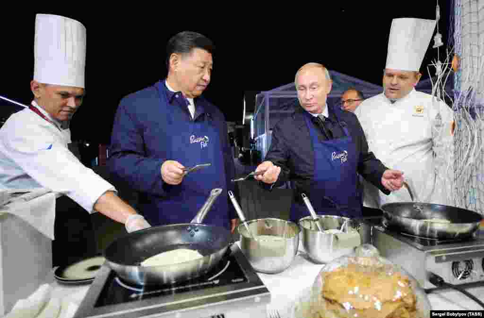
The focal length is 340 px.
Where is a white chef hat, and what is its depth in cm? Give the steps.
Pixel: (59, 51)
Edge pixels: (54, 15), (64, 85)
Apparent size = sqrt((64 - 54)**2 + (85 - 15)**2) = 71 px
True size ~ 29.6 cm
Depth = focal length * true size / apparent size = 340 * 29.6 / 71 = 141.7 cm
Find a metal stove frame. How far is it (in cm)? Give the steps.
Pixel: (180, 300)
Edge pixels: (77, 310), (267, 290)
Apparent size = sqrt((267 - 77)**2 + (310 - 290)**2) = 191 px
True size ~ 38.3 cm
Depth = focal length * true size / apparent size = 340 * 38.3 / 191 = 68.2 cm
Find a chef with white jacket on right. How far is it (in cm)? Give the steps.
Pixel: (408, 121)
Edge pixels: (404, 18), (410, 200)
Apparent size = sqrt((410 - 404)**2 + (200 - 18)**2) = 182 px
True size ~ 94.2 cm
Depth = focal length * true size / apparent size = 340 * 94.2 / 182 = 176.0 cm
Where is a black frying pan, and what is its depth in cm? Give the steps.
Pixel: (167, 241)
Edge pixels: (109, 266), (229, 232)
Apparent size = sqrt((229 - 109)**2 + (266 - 232)**2) = 125 px
True size ~ 32.0 cm
Depth = focal length * true size / apparent size = 340 * 32.0 / 125 = 87.0 cm
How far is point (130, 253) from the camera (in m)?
0.858
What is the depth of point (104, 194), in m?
1.157
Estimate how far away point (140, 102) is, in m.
1.544
